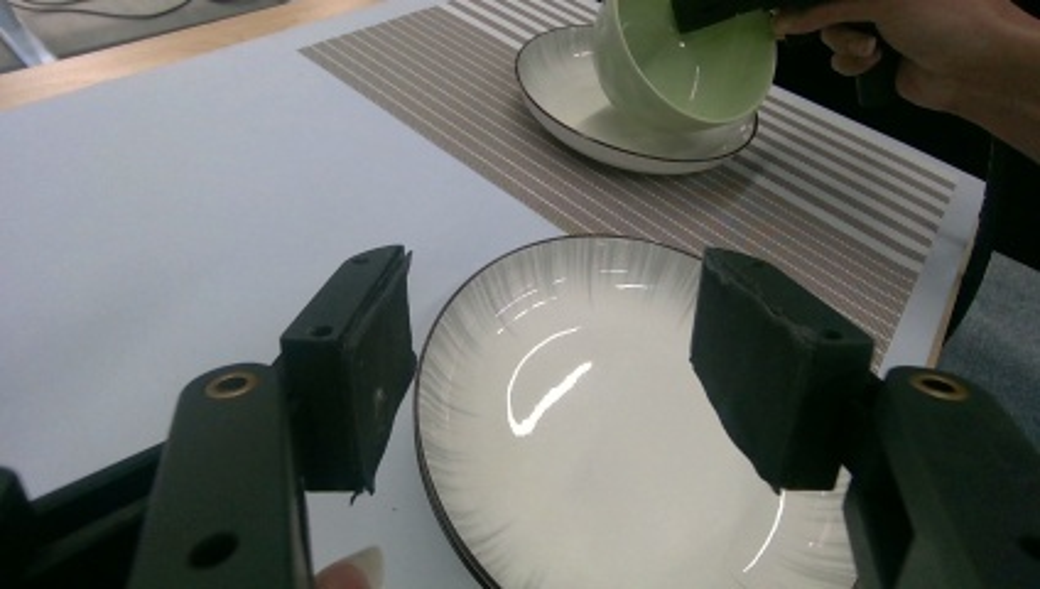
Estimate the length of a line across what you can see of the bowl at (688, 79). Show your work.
Real size ≈ 11.3 cm
Edges: (594, 65), (773, 65)
Size in the image = 773 - 594 = 179 px
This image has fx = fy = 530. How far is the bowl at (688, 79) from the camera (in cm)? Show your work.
Distance from the camera = focal length · real size / size in the image = 530 · 11.3 / 179 = 33.5 cm
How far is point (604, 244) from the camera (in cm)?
26.5
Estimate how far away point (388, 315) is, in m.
0.09
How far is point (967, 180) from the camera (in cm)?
42.9
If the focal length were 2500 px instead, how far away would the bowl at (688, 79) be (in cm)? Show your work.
Distance from the camera = focal length · real size / size in the image = 2500 · 11.3 / 179 = 157.8 cm
